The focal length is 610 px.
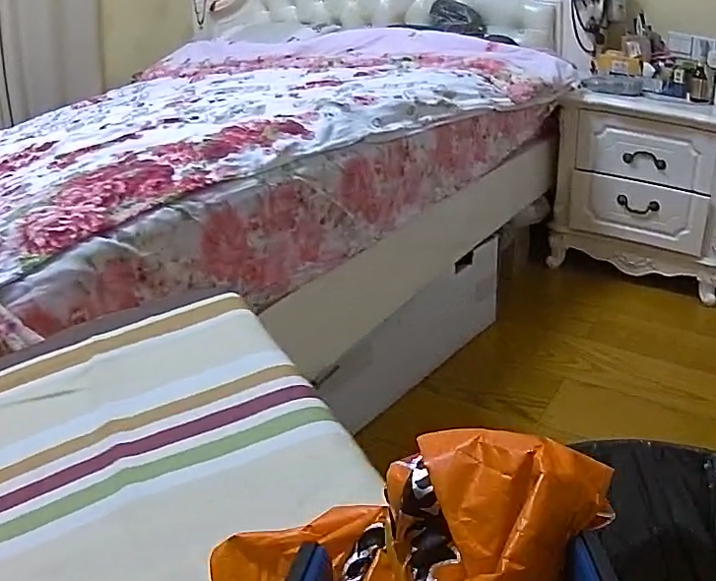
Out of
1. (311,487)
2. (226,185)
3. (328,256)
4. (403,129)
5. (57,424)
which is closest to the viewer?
(311,487)

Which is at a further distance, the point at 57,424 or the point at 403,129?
the point at 403,129

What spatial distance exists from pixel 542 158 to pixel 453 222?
0.538m

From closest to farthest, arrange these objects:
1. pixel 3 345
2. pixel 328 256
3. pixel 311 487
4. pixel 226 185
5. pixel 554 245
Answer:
1. pixel 311 487
2. pixel 3 345
3. pixel 226 185
4. pixel 328 256
5. pixel 554 245

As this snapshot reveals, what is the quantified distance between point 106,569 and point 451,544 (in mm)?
151

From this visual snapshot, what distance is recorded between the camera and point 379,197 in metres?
0.999

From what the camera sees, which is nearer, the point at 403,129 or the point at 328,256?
the point at 328,256

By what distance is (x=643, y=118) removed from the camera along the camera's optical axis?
1466 millimetres

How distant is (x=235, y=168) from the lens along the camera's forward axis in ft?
2.506

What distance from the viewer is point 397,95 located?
110.4cm

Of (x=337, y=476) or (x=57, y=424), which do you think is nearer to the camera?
(x=337, y=476)

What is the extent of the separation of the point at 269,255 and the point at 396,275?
35.8 centimetres

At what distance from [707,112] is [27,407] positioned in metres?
1.698

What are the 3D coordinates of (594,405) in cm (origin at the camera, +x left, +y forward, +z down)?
(-50.0, 119.6, 23.5)

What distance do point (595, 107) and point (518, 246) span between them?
0.461 meters

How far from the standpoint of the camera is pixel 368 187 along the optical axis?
0.971 meters

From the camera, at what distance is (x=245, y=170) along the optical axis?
2.517ft

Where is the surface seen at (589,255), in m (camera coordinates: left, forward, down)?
(-0.722, 1.815, -0.127)

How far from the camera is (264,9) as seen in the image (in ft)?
8.034

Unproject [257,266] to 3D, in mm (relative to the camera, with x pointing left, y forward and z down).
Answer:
(133, 797, -34)

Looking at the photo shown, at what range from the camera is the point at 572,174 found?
5.392 ft

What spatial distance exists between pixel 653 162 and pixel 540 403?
2.564 feet

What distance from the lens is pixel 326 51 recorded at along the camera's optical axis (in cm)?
188.1
